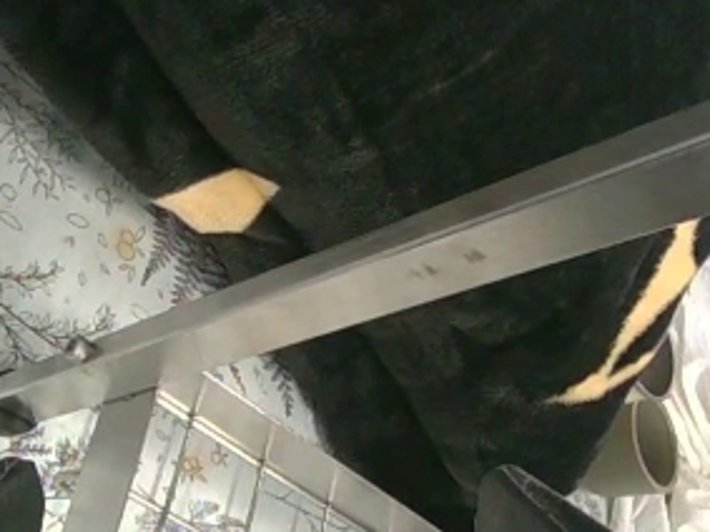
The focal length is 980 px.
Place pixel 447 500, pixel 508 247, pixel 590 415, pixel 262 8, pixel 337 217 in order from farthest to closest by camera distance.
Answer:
pixel 447 500 > pixel 590 415 > pixel 337 217 > pixel 262 8 > pixel 508 247

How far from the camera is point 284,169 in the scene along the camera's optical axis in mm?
363

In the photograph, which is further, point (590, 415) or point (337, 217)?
point (590, 415)

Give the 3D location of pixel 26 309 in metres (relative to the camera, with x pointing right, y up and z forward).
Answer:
(-0.123, -0.016, 0.355)

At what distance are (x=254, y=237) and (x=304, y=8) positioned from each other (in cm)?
11.3

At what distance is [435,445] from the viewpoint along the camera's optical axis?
1.468ft

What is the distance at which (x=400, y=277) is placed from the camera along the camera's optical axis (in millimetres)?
231

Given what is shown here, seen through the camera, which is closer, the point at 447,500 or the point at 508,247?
the point at 508,247

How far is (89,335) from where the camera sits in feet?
1.225

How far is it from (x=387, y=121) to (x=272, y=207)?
73mm

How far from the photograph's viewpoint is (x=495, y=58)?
324 millimetres

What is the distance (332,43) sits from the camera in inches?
12.54

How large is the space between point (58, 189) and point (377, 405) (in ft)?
0.554

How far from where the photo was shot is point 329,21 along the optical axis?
1.029 ft

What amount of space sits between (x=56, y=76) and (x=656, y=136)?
0.220m

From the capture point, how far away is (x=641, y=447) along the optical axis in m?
0.642

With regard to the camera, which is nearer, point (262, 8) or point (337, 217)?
point (262, 8)

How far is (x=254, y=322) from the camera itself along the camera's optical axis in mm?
260

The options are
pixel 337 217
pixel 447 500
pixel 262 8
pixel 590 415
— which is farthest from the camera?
pixel 447 500

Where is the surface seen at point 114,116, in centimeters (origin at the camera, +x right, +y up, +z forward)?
(-8.8, 5.4, 35.4)

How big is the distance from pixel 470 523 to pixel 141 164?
23.4cm

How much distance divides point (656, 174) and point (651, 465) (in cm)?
48.8

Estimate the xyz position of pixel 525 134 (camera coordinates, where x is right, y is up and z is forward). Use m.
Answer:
(0.056, 0.043, 0.338)
